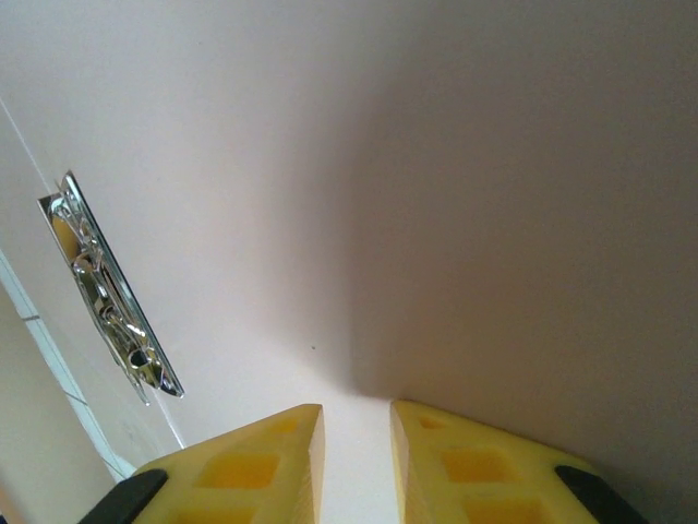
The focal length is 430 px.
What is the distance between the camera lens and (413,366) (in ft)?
0.27

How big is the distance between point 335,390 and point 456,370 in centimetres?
3.8

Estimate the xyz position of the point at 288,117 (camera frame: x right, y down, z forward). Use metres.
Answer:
(-0.011, -0.027, 0.077)

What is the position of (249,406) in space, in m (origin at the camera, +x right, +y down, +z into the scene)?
(-0.034, 0.047, 0.145)

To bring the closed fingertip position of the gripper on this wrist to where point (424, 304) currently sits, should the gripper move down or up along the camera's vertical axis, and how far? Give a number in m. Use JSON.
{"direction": "up", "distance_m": 0.028}

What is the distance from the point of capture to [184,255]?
5.12 inches

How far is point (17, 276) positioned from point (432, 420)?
45.5 cm

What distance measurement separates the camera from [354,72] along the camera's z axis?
0.210 ft

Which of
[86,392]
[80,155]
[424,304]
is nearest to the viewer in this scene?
[424,304]

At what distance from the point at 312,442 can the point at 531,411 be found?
1.48 inches

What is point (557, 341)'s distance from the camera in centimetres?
6.0

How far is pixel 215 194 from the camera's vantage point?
0.343 ft

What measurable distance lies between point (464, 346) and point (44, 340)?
1.749 ft

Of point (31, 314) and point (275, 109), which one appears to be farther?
point (31, 314)

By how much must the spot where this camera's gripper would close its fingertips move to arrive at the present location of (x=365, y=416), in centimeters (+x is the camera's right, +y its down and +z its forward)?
(0.2, 0.0, 0.6)

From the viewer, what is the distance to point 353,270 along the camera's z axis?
82mm

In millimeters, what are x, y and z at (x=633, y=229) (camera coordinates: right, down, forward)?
(32, -4, 48)

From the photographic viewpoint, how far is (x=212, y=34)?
0.08m

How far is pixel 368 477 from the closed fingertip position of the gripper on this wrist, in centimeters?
2.7

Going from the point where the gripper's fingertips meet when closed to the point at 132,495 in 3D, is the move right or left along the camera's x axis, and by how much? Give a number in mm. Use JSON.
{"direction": "left", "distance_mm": 31}

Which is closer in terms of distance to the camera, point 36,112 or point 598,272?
point 598,272

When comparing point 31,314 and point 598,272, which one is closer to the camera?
point 598,272

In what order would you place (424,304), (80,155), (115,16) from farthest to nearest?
(80,155) → (115,16) → (424,304)

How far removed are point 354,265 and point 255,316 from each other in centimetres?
4.5

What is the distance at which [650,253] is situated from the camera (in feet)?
0.16

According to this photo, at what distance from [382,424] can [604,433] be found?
0.05 meters

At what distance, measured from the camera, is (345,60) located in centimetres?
6.4
